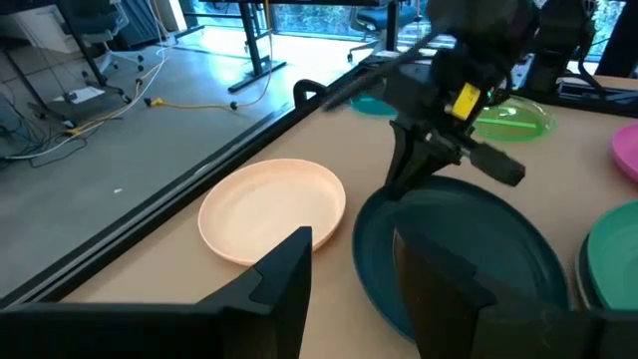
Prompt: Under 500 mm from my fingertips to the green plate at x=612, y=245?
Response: Yes.

